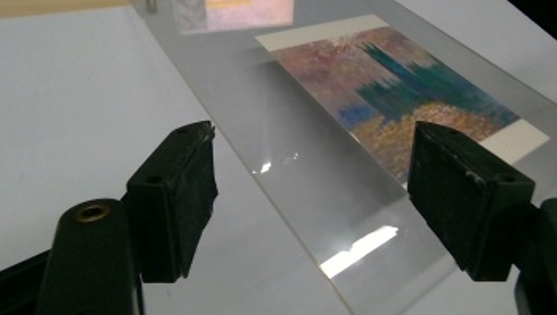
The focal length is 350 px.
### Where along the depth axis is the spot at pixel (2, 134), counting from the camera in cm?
20.5

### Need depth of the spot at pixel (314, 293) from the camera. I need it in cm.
19.6

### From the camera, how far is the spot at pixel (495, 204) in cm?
7.2

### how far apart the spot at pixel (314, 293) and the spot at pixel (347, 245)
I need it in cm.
3.7

